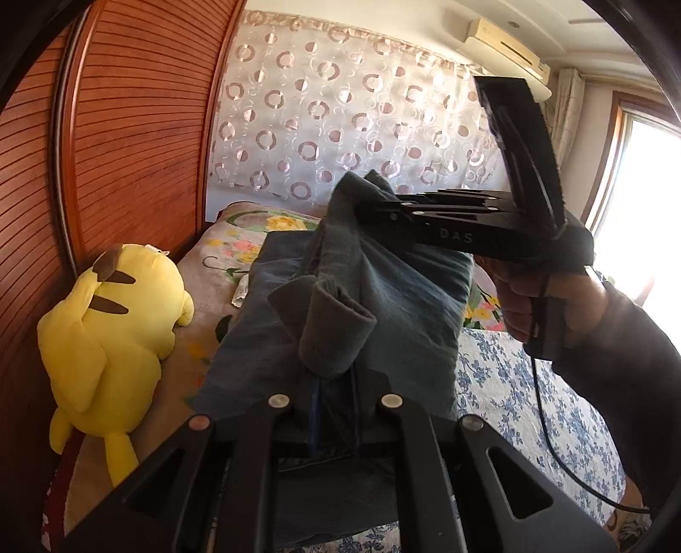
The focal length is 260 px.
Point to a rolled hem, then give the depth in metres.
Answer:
[336,336], 0.092 metres

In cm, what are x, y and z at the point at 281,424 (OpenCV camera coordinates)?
(-1.7, 4.3, 7.0)

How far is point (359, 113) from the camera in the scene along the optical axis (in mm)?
1585

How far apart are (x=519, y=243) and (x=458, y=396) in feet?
0.827

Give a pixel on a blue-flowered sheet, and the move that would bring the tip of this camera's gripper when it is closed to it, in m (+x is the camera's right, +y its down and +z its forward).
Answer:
(532, 404), offset (0.305, 0.157, 0.163)

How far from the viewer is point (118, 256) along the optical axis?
363mm

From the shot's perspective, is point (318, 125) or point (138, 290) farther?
point (318, 125)

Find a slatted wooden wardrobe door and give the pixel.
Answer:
(128, 149)

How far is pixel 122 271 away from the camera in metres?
0.358

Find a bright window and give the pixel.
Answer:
(639, 192)

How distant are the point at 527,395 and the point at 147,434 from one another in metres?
0.628

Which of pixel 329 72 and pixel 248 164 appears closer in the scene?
pixel 329 72

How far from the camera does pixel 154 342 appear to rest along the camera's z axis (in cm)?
38.4

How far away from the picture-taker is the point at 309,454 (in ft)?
0.205

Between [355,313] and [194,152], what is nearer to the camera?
[355,313]

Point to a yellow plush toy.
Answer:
(111, 332)

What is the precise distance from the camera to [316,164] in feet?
5.871

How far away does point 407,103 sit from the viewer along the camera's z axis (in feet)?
5.046

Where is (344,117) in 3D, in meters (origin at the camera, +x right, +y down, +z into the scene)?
(0.044, -1.177, 1.597)

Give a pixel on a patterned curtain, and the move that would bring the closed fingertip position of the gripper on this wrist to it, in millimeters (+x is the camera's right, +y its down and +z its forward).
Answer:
[341,106], offset (16, -1276, 1420)

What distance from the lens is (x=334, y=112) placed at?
1574 millimetres

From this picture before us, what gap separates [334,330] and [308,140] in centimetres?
191.0

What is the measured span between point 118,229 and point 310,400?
2.220ft
